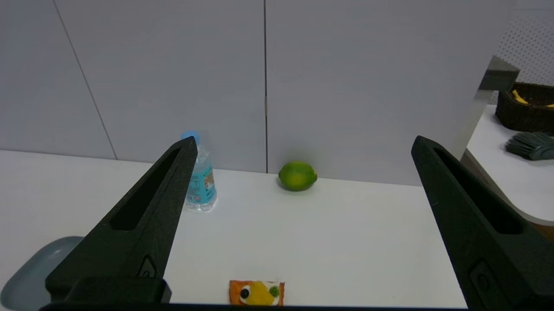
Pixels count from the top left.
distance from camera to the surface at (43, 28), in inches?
21.5 in
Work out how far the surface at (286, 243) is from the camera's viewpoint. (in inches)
20.9 in
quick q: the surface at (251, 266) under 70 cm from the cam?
Yes
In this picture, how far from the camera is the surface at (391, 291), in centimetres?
45.6 cm
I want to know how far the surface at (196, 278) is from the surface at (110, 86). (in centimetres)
44.5 cm
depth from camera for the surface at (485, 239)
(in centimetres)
7.2 cm
